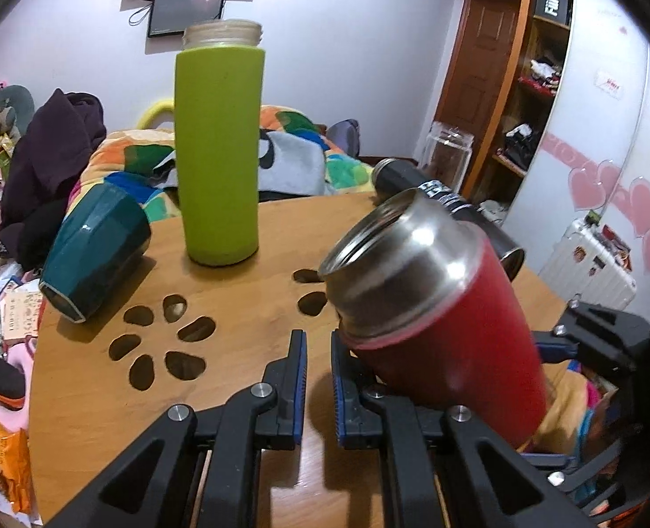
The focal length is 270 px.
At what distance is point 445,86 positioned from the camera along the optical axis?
75.57 inches

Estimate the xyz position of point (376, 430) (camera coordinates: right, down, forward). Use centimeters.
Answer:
(1.5, 4.6, 6.5)

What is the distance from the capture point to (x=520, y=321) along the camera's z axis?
71mm

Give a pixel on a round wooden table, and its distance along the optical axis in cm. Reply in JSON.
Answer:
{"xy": [99, 381], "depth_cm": 11.0}

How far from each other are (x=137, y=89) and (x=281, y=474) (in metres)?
1.771

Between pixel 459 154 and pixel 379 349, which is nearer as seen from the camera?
pixel 379 349

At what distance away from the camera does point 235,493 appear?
0.040m

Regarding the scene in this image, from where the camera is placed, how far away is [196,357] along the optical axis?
143 mm

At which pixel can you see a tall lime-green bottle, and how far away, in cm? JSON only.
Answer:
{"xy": [217, 151], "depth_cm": 15.6}

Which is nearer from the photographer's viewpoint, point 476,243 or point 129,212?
point 476,243

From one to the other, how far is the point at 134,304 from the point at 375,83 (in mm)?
2214

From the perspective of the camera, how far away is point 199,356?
144mm

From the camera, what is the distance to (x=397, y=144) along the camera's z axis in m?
2.303

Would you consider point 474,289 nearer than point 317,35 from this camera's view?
Yes

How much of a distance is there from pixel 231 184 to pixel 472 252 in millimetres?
159

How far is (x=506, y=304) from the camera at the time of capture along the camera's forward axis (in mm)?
67

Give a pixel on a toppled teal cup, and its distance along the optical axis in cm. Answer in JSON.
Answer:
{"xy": [95, 253], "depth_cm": 13.2}

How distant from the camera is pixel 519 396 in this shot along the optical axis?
0.230 ft

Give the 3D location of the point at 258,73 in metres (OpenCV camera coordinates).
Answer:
(-0.042, -0.124, 0.142)

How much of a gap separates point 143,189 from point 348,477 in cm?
62.0
